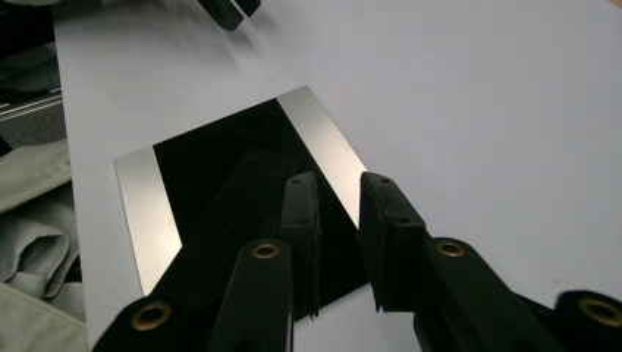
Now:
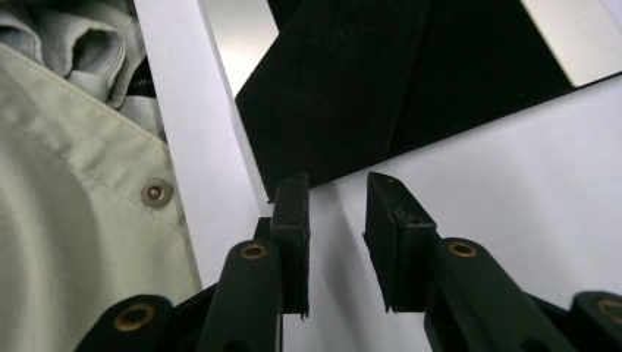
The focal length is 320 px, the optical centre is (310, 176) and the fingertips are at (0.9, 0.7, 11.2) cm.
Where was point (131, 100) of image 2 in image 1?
[67, 287]
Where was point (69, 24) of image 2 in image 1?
[22, 231]
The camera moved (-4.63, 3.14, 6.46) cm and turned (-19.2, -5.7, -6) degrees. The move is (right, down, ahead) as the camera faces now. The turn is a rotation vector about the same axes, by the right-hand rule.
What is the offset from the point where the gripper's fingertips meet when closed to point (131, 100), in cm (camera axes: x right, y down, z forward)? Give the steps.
In image 1: (67, 287)
Lens distortion: small
Without the rotation = (67, 287) rotated by (19.2, 5.7, 6) degrees = (119, 151)
Parallax in y = 151 - 100 = 51 px
Pixels from centre = 151 - 176 = -25 px
Depth = (focal length · move down - pixels from centre · move ahead) / parallax = (320 · 3.14 - (-25) · 6.46) / 51 = (1004.8 - (-161.5)) / 51 = 1166.3 / 51 = 22.9 cm
Right of the camera = (x - centre x) · depth / focal length = (131 - 310) · 22.9 / 320 = -12.8 cm
Down from the camera = (y - centre y) · depth / focal length = (100 - 176) · 22.9 / 320 = -5.4 cm
Offset = (right, down, depth) - fingertips = (-12.8, -5.4, 22.9) - (0.9, 0.7, 11.2) = (-13.7, -6.1, 11.7) cm
Is that point where the fingertips would close? no
